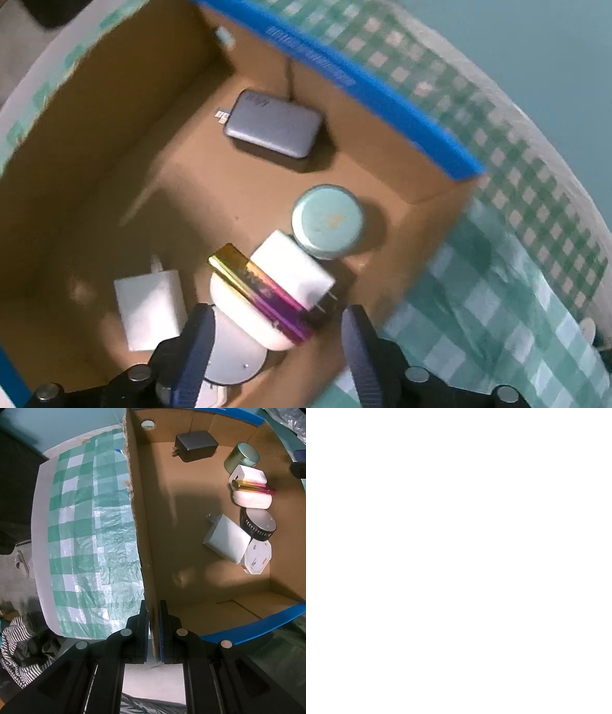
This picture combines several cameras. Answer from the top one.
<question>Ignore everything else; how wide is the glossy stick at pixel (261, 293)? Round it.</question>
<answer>Approx. 2 cm.</answer>
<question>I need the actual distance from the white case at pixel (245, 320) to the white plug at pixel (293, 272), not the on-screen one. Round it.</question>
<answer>Approx. 4 cm.</answer>
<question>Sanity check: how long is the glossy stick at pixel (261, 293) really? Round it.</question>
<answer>Approx. 8 cm.</answer>
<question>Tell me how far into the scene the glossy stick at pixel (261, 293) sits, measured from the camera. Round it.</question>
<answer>Approx. 19 cm.</answer>
